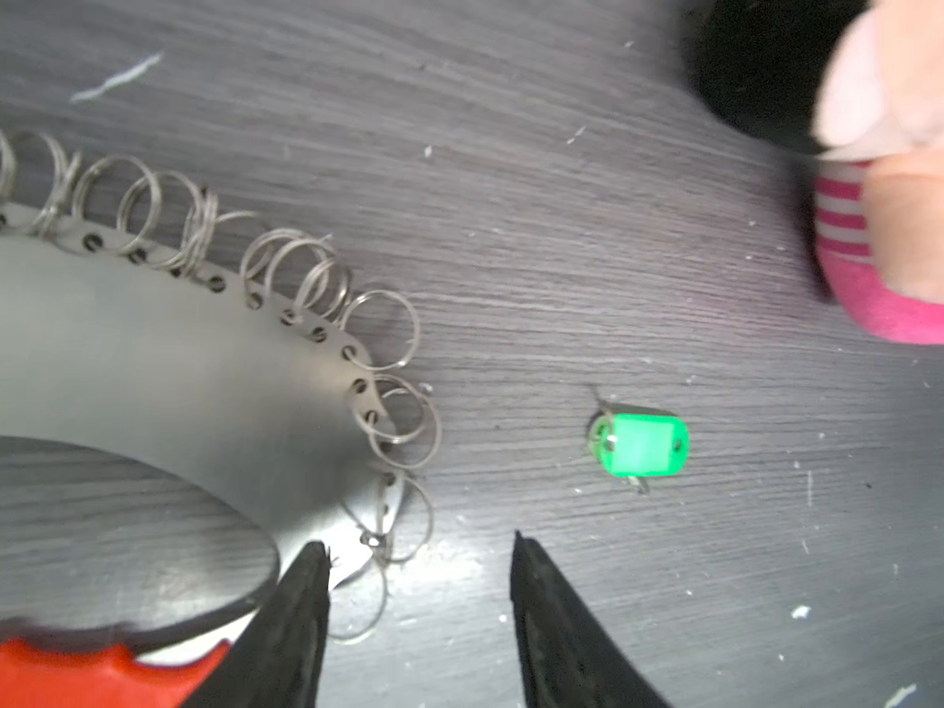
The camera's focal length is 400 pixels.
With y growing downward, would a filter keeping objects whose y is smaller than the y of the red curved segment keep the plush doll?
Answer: yes
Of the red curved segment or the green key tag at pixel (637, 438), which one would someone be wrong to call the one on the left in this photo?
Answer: the green key tag
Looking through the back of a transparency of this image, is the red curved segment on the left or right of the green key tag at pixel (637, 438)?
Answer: right
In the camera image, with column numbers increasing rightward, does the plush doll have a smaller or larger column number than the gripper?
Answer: larger
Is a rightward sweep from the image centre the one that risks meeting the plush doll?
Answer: yes
